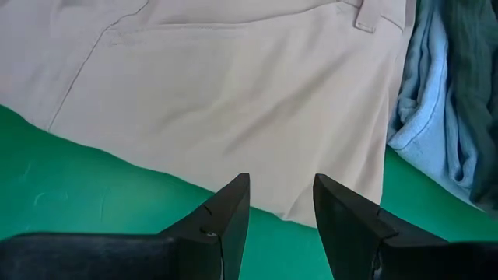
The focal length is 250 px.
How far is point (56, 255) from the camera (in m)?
0.04
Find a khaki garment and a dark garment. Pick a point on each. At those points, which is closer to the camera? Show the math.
Khaki garment: pixel (220, 89), depth ≈ 19.4 cm
Dark garment: pixel (469, 19), depth ≈ 22.7 cm
Depths: 19.4 < 22.7
Answer: khaki garment
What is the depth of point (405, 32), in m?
0.24
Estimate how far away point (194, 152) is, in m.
0.18
